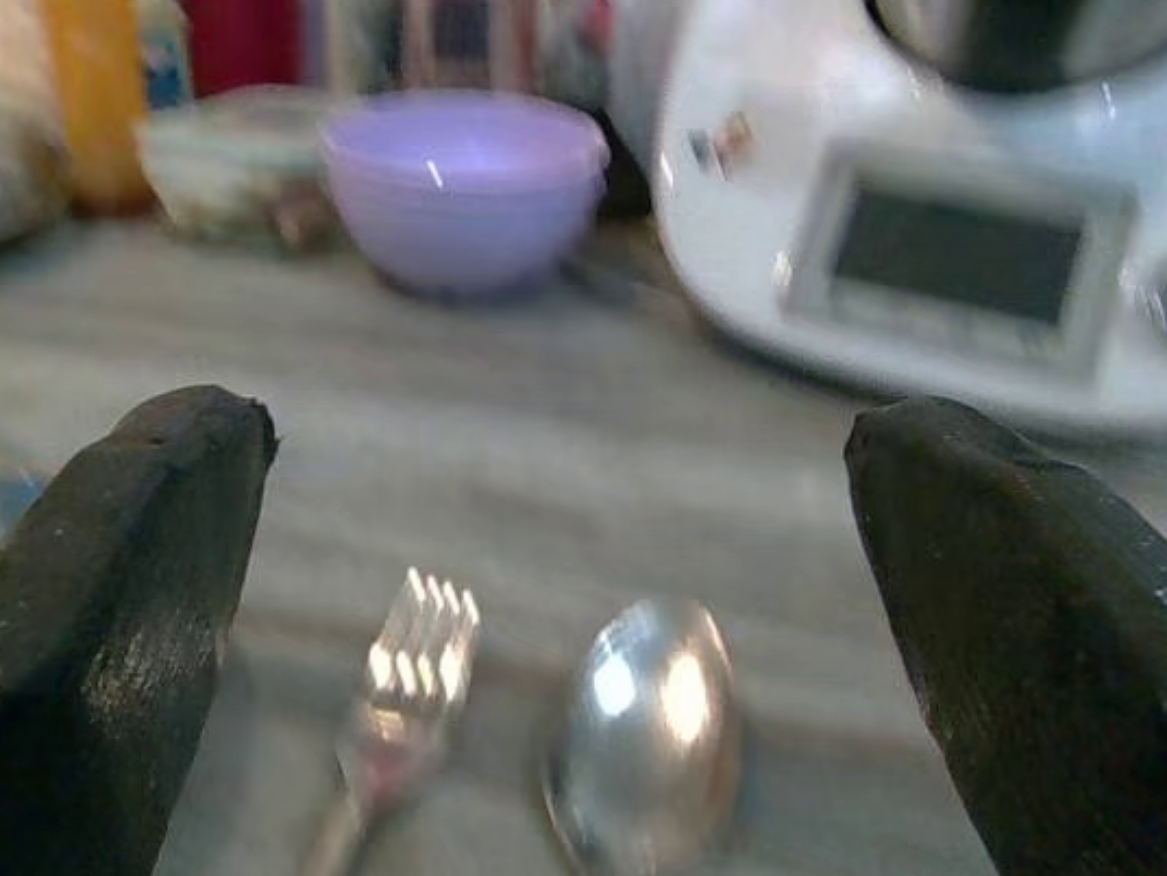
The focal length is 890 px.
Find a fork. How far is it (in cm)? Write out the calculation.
Position in the image: (392, 707)
Endpoints: (342, 735), (435, 766)
Apparent size = sqrt((435 - 342)**2 + (766 - 735)**2) = 98 px
Actual size ~ 2.3 cm
Distance = focal length * actual size / apparent size = 890 * 2.3 / 98 = 20.9 cm
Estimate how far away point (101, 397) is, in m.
0.34
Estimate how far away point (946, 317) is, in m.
0.35
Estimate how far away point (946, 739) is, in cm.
8.0
